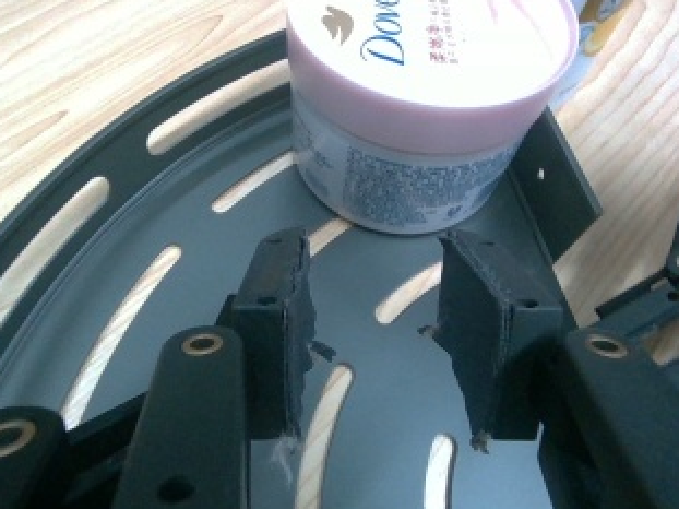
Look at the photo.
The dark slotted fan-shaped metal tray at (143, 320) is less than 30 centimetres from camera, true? Yes.
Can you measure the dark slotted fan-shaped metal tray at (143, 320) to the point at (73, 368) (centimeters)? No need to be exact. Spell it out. Three centimetres.
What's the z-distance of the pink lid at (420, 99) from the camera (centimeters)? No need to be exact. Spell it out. Thirteen centimetres.
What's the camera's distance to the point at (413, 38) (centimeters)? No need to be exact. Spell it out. Fifteen centimetres.
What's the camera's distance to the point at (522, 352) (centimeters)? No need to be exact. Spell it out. Eight centimetres.
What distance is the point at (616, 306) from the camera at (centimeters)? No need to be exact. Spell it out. Fifteen centimetres.
